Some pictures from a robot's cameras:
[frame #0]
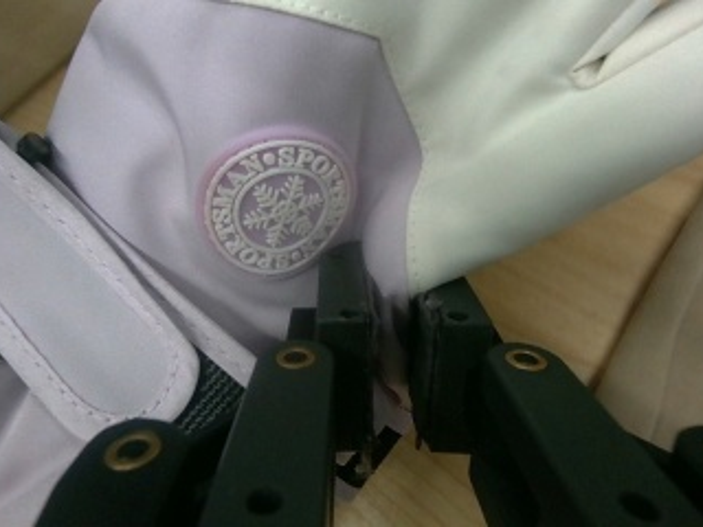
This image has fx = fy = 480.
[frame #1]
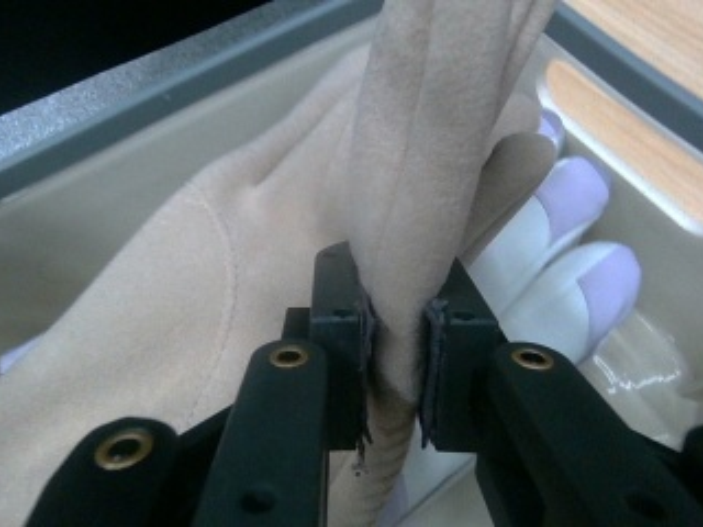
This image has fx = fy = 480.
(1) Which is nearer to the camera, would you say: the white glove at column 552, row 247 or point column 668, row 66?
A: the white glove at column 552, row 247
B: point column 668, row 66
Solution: A
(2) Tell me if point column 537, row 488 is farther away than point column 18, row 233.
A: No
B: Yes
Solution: A
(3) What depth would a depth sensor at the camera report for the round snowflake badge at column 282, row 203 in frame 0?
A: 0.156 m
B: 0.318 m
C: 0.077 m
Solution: C
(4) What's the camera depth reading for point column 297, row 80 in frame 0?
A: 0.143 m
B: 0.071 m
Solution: B
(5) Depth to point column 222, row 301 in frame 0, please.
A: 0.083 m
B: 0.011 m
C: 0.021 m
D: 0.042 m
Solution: A
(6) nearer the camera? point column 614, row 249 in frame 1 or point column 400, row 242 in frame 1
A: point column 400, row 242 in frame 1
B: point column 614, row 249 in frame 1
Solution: A
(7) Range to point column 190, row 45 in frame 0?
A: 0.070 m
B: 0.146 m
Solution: A
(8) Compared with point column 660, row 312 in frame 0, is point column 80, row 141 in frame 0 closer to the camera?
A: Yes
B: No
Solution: A
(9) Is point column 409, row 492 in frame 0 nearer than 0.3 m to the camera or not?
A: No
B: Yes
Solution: B
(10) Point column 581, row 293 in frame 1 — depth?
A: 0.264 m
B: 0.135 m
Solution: B
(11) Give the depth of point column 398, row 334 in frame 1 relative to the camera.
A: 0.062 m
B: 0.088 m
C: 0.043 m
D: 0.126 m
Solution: B
